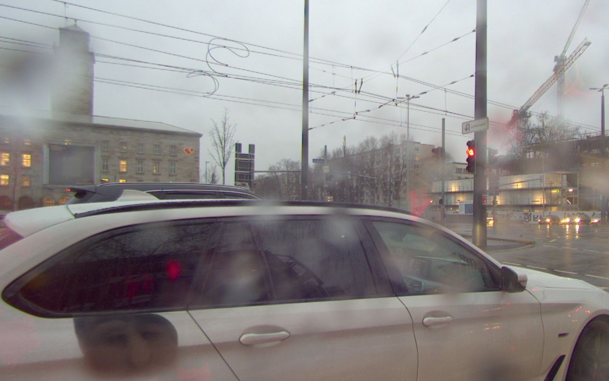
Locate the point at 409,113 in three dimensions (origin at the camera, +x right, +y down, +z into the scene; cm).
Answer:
(374, -263, 1491)

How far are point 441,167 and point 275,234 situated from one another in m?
14.7

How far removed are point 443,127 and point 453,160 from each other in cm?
119

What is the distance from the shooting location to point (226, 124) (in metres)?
23.2

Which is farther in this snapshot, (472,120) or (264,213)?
(472,120)

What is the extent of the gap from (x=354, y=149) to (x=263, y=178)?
2133cm

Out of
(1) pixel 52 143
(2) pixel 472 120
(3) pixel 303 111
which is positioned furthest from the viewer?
(1) pixel 52 143

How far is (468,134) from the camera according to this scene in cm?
1436

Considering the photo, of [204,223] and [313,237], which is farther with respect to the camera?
[313,237]

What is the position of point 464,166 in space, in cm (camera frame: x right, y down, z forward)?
(565, -83, 1460)

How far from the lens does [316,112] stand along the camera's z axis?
23279mm

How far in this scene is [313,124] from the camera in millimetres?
24807

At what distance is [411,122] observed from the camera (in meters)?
15.0

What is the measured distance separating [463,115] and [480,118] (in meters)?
0.71

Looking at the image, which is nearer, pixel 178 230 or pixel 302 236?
pixel 178 230

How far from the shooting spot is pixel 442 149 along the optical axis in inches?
614

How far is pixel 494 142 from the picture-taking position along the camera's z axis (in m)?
13.9

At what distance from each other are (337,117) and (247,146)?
21570mm

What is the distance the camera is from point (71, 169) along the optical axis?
49686 mm

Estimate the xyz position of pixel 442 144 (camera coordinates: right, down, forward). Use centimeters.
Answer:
(511, -165, 1538)

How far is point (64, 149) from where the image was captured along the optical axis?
49534mm

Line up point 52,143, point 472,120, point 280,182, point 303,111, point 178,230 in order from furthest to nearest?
point 52,143 > point 303,111 > point 472,120 > point 280,182 > point 178,230

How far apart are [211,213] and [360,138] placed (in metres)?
21.6
